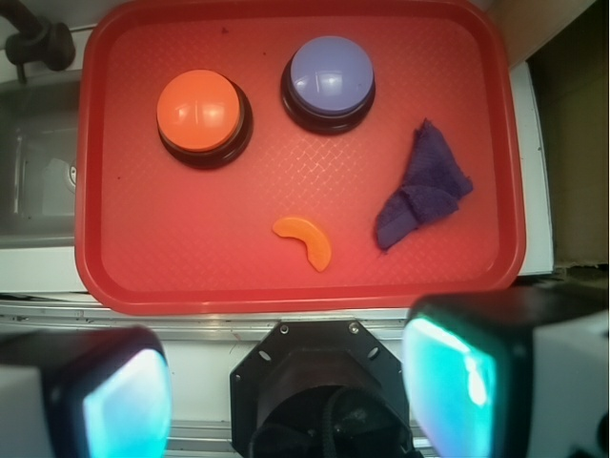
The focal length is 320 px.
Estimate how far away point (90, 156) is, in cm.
27.6
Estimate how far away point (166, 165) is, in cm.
28.7
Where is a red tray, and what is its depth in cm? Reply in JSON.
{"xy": [124, 259], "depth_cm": 28.3}
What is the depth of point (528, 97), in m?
0.303
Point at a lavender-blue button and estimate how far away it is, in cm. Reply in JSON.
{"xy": [329, 80], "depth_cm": 25.8}
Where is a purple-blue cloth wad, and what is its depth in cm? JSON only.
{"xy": [421, 189], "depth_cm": 26.9}
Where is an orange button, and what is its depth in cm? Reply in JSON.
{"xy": [202, 114], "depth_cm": 25.3}
